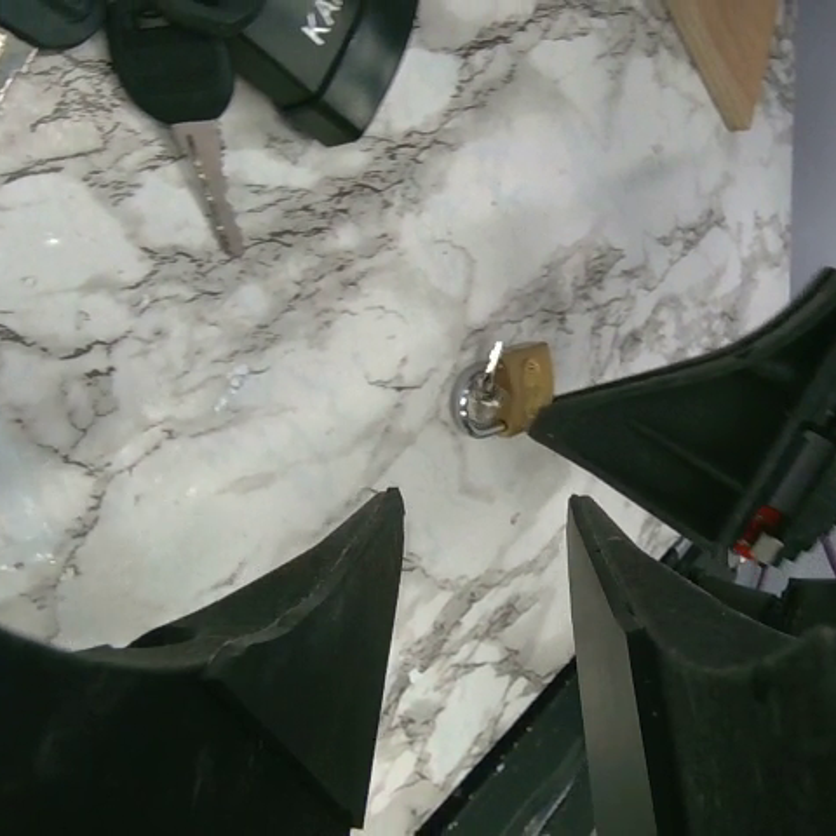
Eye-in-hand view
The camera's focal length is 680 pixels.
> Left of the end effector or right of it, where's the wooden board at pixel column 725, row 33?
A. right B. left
A.
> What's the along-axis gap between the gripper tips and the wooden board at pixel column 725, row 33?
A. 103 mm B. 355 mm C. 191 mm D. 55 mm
B.
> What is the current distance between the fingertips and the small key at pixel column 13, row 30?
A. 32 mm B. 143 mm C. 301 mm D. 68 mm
B.
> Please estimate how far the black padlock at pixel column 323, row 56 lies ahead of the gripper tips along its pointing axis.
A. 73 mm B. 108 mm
B.
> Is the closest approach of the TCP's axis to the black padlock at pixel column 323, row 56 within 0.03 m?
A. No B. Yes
A.
